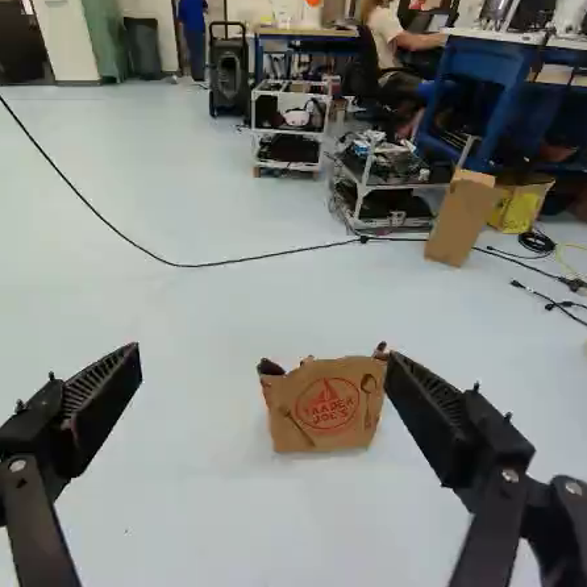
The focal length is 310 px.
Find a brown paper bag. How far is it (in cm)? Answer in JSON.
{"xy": [324, 404], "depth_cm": 87.3}
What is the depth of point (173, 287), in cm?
149.4
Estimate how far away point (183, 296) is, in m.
1.449
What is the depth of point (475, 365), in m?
1.214
